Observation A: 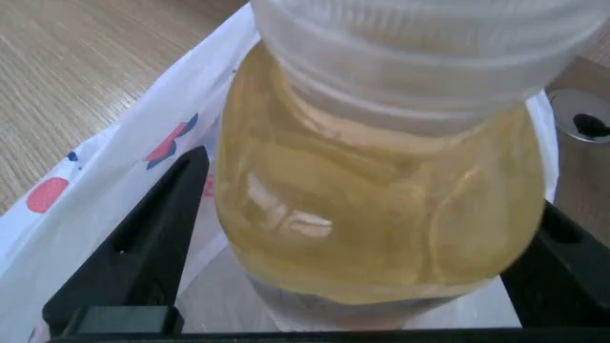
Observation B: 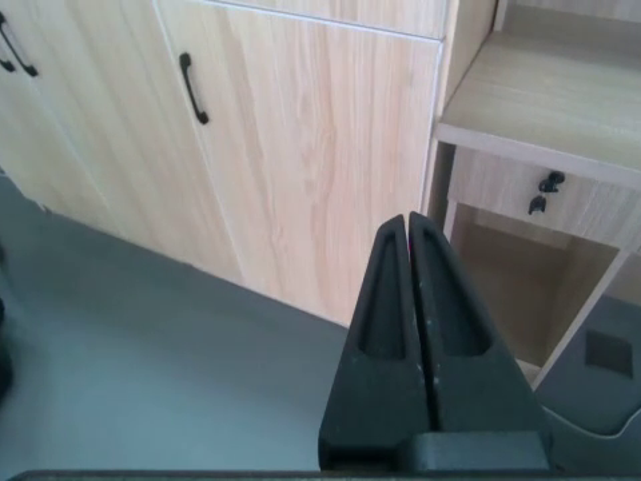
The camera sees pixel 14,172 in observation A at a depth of 20 cm.
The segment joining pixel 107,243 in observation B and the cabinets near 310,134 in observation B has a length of 100 cm.
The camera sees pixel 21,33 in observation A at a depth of 27 cm.
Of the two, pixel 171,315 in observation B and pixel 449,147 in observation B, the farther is pixel 171,315 in observation B.
